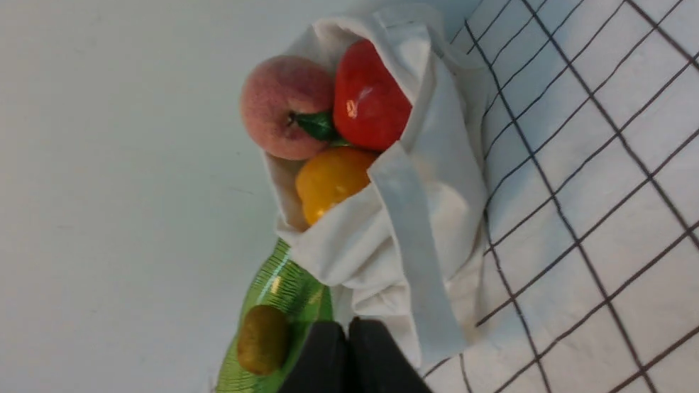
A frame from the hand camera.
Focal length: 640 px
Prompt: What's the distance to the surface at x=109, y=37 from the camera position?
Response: 544mm

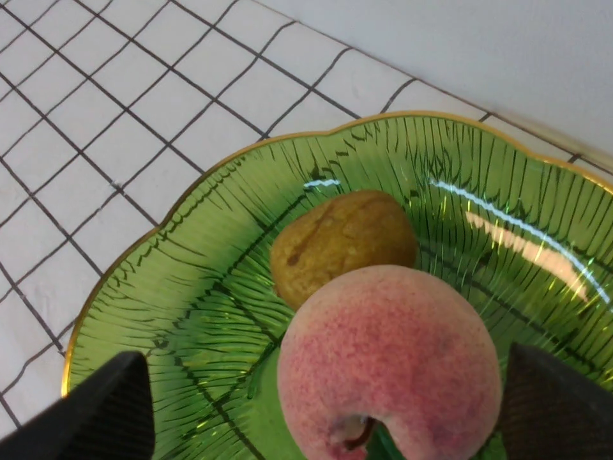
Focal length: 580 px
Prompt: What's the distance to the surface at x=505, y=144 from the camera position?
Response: 243mm

